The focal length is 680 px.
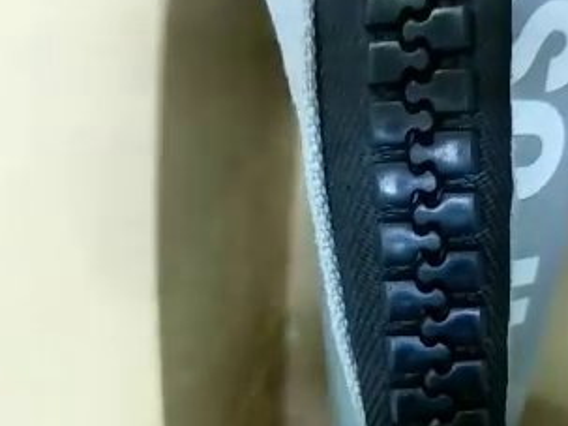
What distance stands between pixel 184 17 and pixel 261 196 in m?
0.067

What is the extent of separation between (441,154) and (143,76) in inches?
3.27

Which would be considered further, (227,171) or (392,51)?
(227,171)

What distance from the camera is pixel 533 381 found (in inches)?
8.34

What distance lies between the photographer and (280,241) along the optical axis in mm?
217

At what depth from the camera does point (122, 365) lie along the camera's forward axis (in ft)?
0.526

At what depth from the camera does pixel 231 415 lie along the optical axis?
0.203 m

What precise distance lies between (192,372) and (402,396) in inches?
3.88

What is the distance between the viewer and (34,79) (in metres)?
0.152

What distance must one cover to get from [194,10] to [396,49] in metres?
0.081

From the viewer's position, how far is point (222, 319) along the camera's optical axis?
0.612ft

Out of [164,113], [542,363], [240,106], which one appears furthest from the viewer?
[542,363]

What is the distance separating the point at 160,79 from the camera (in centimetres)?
14.1

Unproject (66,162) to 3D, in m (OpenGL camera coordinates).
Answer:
(-0.051, 0.012, -0.154)

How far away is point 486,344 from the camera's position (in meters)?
0.084

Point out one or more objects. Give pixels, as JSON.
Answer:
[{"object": "grey pencil case", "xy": [550, 115]}]

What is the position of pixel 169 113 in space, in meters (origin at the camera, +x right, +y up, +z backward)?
(-0.025, 0.021, -0.145)

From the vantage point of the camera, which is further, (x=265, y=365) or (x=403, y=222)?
(x=265, y=365)
